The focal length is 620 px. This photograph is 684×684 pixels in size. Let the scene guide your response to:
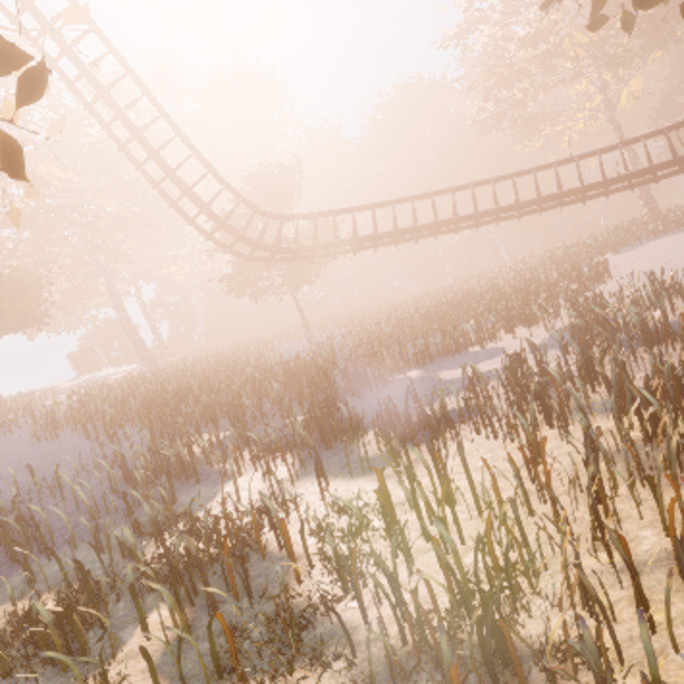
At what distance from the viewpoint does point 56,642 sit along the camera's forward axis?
28.6 ft

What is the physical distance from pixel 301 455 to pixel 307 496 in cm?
147

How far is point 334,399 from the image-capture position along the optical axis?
60.5ft

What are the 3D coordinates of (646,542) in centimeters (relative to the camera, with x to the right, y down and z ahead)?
(374, 243, 769)

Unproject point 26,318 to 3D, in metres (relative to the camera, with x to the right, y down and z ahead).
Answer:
(-17.37, -1.40, 34.12)

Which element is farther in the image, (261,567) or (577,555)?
(261,567)

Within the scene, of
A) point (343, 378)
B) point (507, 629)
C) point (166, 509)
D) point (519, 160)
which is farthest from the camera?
point (519, 160)

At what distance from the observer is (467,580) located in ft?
25.1

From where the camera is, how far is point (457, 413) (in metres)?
14.9

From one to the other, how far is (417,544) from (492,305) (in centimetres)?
1949

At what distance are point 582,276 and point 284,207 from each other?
694 inches

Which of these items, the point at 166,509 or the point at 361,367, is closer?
the point at 166,509

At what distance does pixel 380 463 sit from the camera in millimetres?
13101

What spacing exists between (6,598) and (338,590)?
21.6ft

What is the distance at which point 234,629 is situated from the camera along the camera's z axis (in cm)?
836

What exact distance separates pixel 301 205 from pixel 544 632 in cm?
6432

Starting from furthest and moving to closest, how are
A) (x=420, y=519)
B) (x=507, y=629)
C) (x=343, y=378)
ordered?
(x=343, y=378)
(x=420, y=519)
(x=507, y=629)

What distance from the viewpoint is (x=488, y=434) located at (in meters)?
12.9

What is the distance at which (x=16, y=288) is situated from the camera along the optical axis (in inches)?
1276

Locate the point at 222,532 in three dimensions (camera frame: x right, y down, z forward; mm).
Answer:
(-2233, 3531, 11848)

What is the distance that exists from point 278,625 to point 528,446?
528 cm

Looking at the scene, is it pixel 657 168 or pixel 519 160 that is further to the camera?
pixel 519 160

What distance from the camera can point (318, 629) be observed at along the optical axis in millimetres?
8105
